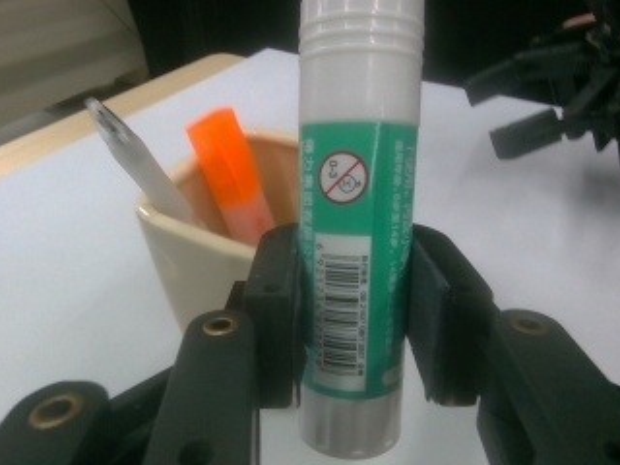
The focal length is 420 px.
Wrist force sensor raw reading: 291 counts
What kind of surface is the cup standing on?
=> It is standing on a white tabletop.
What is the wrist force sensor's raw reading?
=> 291 counts
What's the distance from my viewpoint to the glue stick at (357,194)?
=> About 85 millimeters
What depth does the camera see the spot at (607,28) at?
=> About 282 millimeters
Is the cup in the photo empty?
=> No, it isn't empty.
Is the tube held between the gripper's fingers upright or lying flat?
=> Upright.
